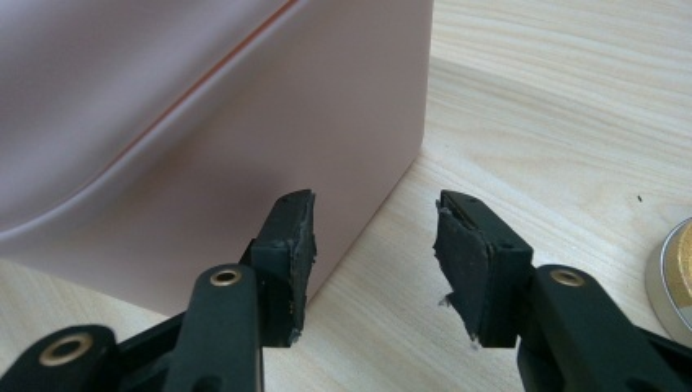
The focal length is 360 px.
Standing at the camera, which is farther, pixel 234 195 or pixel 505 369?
pixel 505 369

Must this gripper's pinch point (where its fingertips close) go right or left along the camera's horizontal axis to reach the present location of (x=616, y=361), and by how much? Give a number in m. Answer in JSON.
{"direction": "right", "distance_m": 0.028}

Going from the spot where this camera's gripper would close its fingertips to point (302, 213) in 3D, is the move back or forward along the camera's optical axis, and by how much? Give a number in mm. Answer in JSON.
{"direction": "back", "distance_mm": 25}

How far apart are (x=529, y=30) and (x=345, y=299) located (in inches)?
8.83

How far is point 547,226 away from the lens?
6.77 inches

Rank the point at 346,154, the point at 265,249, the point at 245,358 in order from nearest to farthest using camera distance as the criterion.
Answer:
the point at 245,358
the point at 265,249
the point at 346,154

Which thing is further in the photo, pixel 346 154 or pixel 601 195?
pixel 601 195

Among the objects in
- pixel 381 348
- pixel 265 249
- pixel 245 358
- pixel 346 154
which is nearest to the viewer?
pixel 245 358

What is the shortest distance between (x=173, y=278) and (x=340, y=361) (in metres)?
0.10

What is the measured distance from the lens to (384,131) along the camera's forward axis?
0.16 metres

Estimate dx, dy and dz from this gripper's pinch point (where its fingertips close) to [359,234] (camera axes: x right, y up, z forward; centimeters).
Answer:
(-0.1, -1.3, 7.0)

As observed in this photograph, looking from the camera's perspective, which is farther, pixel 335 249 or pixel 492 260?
pixel 335 249

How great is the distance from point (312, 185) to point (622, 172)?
166mm

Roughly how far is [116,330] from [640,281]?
245 millimetres

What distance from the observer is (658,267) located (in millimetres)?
143

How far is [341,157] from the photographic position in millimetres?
126

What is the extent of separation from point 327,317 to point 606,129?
0.596ft

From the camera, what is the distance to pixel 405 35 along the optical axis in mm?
125

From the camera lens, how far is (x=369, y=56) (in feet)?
0.35

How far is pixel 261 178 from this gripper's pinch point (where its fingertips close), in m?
0.04

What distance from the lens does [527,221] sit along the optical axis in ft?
0.57

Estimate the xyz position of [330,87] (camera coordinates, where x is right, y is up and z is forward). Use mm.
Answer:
(-4, 29, 95)

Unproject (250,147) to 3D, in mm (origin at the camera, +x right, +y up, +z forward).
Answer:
(-22, 11, 82)

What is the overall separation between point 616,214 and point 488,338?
140 mm

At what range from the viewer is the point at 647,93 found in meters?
0.20

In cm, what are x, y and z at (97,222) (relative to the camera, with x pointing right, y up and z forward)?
(-4.4, -0.5, 6.3)

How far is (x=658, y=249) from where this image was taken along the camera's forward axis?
0.15 meters
